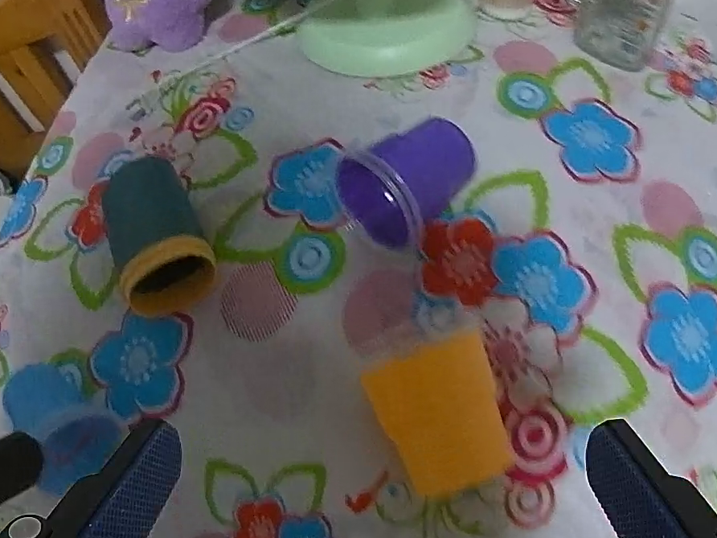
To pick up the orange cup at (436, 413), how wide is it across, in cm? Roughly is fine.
About 6 cm across.
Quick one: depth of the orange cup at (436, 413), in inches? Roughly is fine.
9 in.
